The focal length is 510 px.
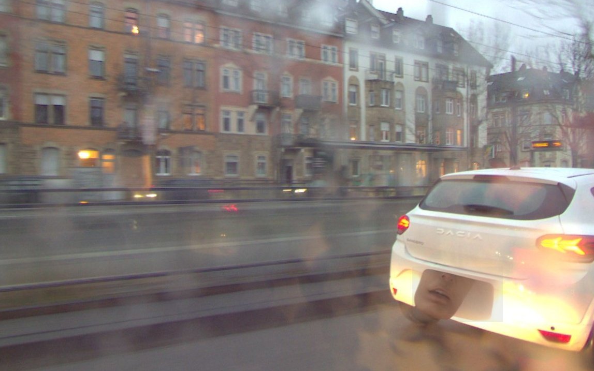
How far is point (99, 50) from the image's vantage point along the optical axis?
35.9m

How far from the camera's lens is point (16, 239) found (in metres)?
4.63

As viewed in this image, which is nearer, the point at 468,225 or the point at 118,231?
the point at 468,225

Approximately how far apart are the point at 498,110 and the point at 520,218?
283 feet

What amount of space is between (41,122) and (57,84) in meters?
2.90

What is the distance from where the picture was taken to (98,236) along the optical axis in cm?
466

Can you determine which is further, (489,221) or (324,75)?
(324,75)

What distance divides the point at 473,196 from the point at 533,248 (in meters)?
0.51

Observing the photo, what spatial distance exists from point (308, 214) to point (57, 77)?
3330 cm

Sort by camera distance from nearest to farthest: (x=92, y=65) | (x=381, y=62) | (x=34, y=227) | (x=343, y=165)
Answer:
(x=34, y=227)
(x=343, y=165)
(x=92, y=65)
(x=381, y=62)

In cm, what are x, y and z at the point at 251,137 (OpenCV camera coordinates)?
(-411, -405, 4485)

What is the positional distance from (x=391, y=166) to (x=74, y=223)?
22.7 m

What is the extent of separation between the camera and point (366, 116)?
53.8 meters

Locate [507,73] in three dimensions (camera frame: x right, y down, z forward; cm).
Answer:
(1119, -587, 2916)

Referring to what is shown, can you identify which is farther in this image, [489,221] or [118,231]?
[118,231]

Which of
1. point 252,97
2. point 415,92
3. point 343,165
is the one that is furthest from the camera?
point 415,92

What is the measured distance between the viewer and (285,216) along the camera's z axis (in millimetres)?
16065

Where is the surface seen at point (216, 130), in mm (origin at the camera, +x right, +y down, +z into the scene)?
(-6832, -4512, 42492)

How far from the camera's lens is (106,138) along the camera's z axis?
1427 inches

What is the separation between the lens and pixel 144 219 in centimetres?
491

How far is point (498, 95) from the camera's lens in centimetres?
2880

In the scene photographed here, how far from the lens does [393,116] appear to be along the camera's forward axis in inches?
2254

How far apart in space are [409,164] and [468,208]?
23525 millimetres
